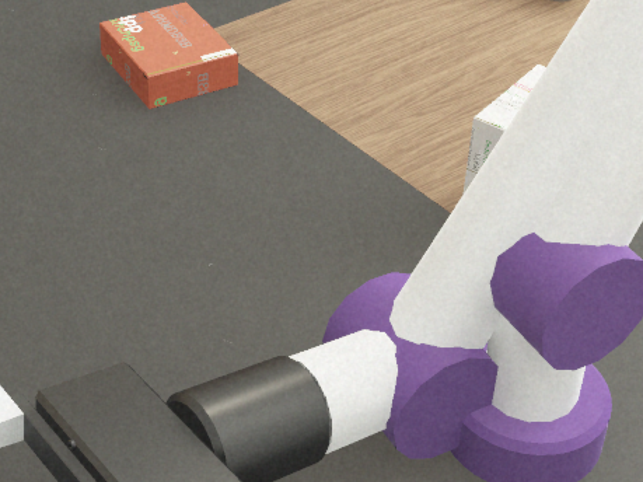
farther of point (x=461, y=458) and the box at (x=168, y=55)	the box at (x=168, y=55)
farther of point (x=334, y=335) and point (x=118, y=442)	point (x=334, y=335)
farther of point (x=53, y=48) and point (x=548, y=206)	point (x=53, y=48)
